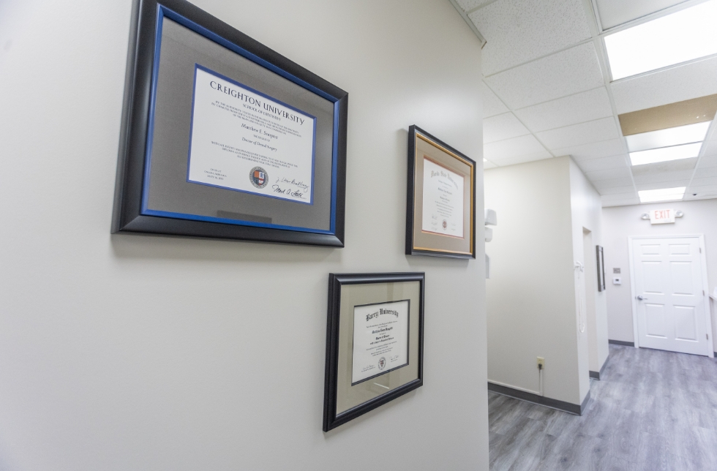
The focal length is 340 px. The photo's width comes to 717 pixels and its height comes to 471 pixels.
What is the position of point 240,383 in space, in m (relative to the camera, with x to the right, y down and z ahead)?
(-0.21, 0.26, 0.59)

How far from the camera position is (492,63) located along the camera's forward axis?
1668mm

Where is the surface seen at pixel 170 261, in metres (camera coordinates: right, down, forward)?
(-0.29, 0.04, 0.52)

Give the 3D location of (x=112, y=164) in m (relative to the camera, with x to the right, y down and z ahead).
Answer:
(-0.34, -0.10, 0.47)

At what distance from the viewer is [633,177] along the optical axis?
142 inches

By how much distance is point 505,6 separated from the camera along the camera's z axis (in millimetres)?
1295

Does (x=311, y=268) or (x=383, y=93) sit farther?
(x=383, y=93)

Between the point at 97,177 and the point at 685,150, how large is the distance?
383 cm

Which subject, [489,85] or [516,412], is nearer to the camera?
[489,85]

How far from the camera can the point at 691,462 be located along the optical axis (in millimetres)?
2137

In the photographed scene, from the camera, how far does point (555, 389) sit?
289 centimetres

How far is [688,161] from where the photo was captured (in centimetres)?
302

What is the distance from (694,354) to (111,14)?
22.3ft

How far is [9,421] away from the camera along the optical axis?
0.38 metres

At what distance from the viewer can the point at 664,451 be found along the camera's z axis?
7.42 feet

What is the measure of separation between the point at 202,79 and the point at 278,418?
0.62 m

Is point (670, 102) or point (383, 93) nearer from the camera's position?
point (383, 93)

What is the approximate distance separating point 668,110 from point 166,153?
277 cm

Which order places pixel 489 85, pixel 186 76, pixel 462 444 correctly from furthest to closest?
pixel 489 85 > pixel 462 444 > pixel 186 76

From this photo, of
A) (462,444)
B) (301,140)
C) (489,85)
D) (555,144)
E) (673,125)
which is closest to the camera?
(301,140)

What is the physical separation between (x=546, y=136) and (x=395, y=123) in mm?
2105

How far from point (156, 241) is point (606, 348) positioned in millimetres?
5215

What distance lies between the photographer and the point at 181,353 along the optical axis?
517 mm
